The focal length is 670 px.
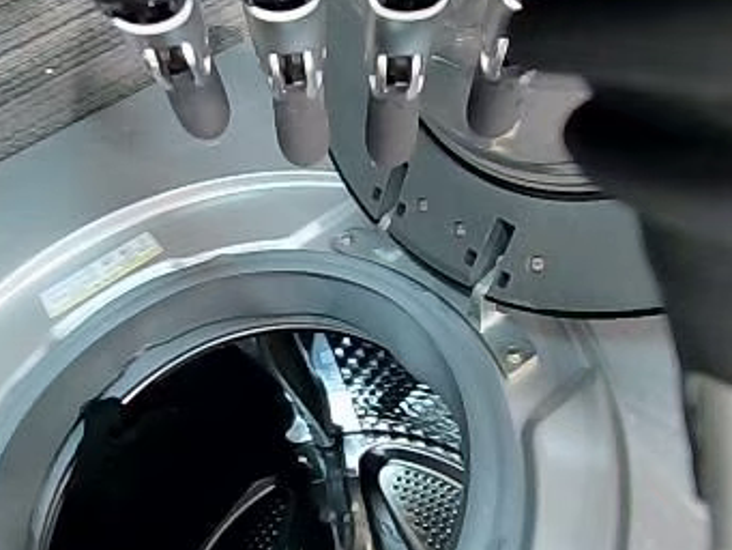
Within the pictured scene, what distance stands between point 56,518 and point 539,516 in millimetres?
299

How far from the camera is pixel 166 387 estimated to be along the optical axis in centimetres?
48.5

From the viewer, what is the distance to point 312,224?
1.546 feet

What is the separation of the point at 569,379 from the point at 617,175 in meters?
0.321

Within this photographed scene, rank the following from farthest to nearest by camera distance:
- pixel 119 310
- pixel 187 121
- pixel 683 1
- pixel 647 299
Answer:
1. pixel 119 310
2. pixel 647 299
3. pixel 187 121
4. pixel 683 1

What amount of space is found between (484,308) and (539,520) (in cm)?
11.4

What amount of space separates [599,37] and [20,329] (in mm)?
470

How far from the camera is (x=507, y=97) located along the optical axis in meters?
0.181

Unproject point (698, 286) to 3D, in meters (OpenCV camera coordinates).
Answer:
(0.031, 0.001, 0.062)

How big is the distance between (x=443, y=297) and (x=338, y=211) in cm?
11.5

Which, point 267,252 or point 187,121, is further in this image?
point 267,252

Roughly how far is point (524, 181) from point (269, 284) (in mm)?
201

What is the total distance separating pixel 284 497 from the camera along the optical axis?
0.781 meters

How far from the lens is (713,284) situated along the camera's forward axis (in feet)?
0.200

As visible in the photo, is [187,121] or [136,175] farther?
[136,175]

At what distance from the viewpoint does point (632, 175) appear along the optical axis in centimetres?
6.4

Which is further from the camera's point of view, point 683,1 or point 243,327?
point 243,327

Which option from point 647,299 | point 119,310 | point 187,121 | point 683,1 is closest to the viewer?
point 683,1

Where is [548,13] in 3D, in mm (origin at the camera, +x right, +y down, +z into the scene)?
(18, -25, 65)

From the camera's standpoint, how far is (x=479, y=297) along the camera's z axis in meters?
0.372

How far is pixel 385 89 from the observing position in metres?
0.162

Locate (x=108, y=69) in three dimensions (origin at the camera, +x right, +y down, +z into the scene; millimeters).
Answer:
(-221, -176, 569)

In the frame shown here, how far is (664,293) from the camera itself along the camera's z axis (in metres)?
0.069
